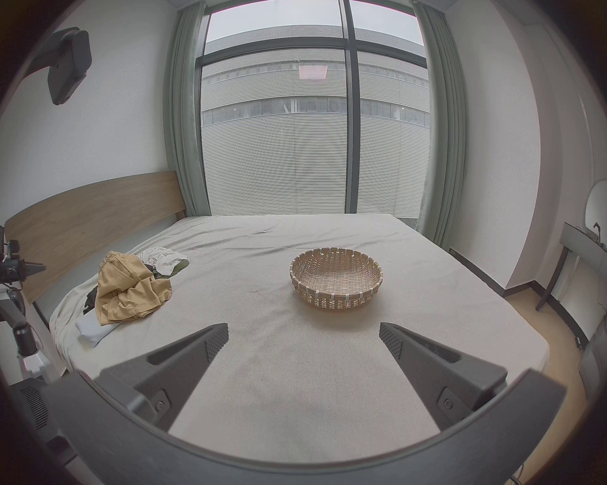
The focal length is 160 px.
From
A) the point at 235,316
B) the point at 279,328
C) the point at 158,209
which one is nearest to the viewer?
the point at 279,328

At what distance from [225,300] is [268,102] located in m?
1.565

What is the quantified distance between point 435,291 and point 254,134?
1647mm

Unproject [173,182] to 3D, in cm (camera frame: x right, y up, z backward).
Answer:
(-120.6, 56.9, -122.3)

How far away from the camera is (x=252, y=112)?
1.182 m

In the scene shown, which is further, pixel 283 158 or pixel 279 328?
pixel 283 158

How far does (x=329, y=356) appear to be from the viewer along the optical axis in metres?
0.299

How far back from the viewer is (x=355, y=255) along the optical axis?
0.573 meters

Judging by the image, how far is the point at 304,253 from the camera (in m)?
0.572

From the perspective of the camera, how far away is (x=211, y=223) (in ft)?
3.934

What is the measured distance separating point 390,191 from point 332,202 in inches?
21.52

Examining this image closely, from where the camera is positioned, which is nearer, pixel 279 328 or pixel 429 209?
pixel 279 328

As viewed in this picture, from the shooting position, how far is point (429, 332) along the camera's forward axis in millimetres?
313

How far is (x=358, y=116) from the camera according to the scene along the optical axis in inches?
42.34

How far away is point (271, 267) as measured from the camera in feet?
2.047

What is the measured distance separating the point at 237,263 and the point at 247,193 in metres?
1.008

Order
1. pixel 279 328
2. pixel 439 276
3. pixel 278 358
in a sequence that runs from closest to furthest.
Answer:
pixel 278 358, pixel 279 328, pixel 439 276

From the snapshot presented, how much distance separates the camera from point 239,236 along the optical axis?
92.4 centimetres

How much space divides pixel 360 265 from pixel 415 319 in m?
0.255

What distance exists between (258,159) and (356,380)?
157.8cm

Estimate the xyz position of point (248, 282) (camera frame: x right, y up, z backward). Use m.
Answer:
(-0.189, -0.133, -0.546)

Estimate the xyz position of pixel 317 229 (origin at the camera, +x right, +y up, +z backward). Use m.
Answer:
(0.091, 0.093, -1.031)
